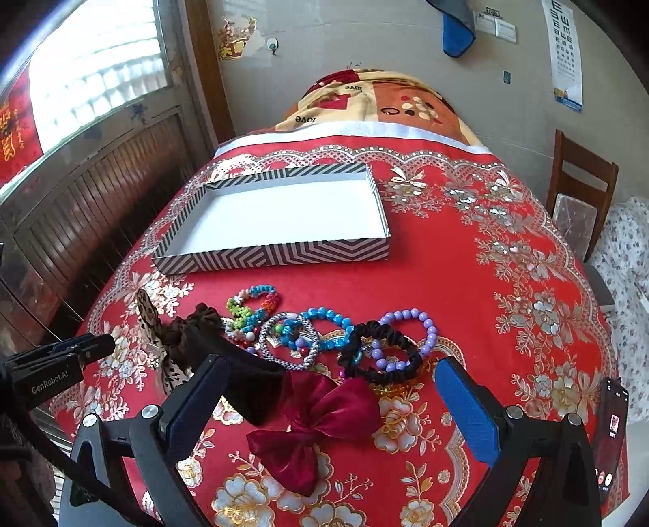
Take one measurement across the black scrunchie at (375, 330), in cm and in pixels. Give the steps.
Real size ≈ 5.1 cm
Opposite edges: (373, 383), (391, 326)
Size in the image = sqrt((391 - 373)^2 + (383 - 326)^2) = 60 px
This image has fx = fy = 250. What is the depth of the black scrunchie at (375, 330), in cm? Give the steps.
Depth = focal length * real size / size in the image = 250 * 5.1 / 60 = 21.2 cm
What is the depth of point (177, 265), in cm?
30.4
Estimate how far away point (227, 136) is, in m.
0.786
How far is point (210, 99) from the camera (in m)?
0.636
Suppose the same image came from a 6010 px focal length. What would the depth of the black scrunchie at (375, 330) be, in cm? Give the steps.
Depth = focal length * real size / size in the image = 6010 * 5.1 / 60 = 510.8 cm
